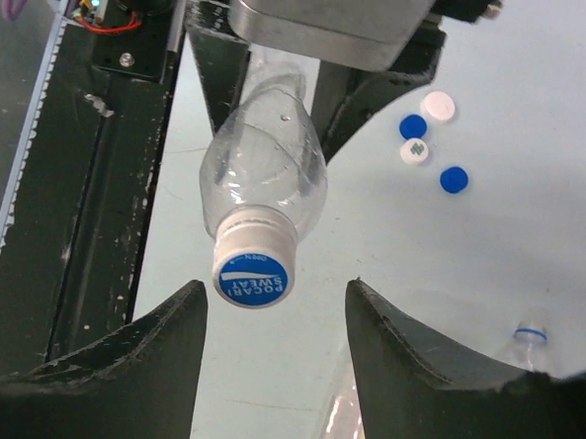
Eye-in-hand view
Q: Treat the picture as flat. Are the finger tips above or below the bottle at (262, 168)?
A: below
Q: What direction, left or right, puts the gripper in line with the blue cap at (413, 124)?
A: right
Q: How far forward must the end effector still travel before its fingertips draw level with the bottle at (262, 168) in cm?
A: 5.0
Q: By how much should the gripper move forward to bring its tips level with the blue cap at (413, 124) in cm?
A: 33.9
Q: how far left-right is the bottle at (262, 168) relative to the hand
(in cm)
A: left: 0.5
